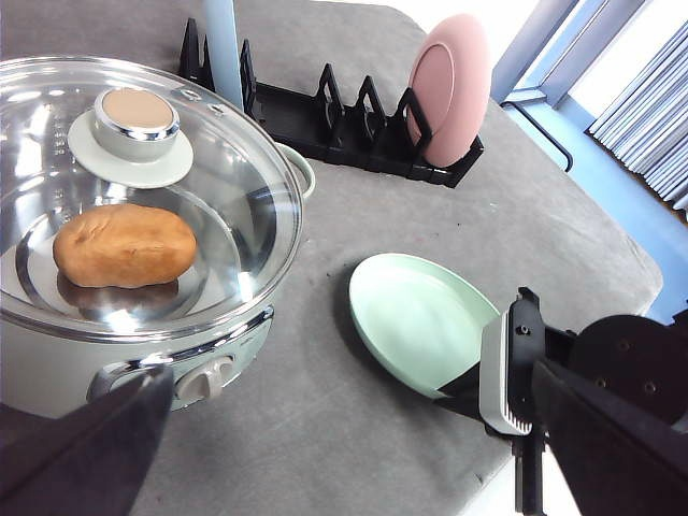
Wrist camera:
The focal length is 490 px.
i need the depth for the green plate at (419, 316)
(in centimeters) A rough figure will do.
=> It's about 56 centimeters away.
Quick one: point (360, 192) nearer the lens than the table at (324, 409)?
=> no
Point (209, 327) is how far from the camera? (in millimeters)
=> Looks like 285 millimeters.
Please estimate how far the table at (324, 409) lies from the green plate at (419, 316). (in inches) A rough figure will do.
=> approx 7 inches
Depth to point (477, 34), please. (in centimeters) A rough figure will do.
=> About 60 centimeters from the camera.
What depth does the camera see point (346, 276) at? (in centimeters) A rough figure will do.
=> Close to 55 centimeters.
